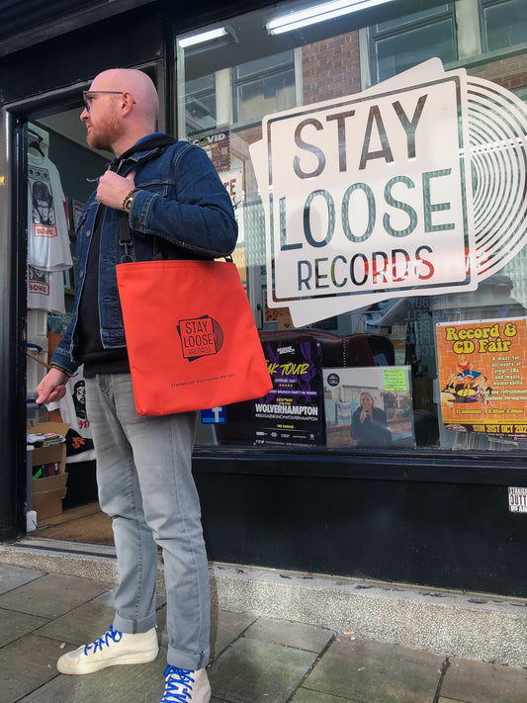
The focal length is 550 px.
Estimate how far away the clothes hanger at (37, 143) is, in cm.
441.8
